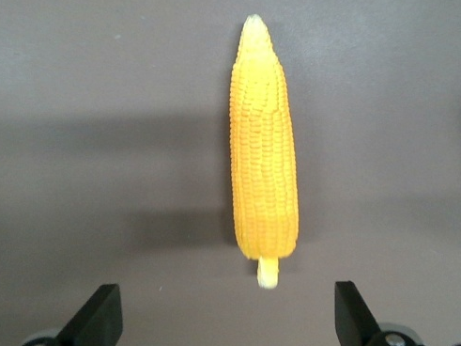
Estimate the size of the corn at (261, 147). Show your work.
Real span ≈ 21.0 cm
Opposite edges: (254, 15), (270, 289)
Span in pixels = √((270 − 254)² + (289 − 15)²) = 274 px
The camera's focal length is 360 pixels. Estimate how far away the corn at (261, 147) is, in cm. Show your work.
Distance = focal length × real span / span in pixels = 360 × 21.0 / 274 = 27.6 cm
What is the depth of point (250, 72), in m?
0.257
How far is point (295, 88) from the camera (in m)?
0.291
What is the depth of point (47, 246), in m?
0.311
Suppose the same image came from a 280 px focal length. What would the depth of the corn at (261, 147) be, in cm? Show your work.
Distance = focal length × real span / span in pixels = 280 × 21.0 / 274 = 21.5 cm
